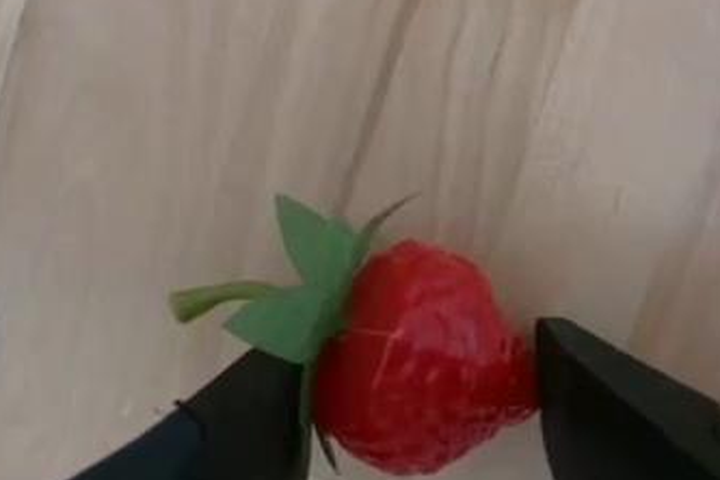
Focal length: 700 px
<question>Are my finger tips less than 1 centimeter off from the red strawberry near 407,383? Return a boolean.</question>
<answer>False</answer>
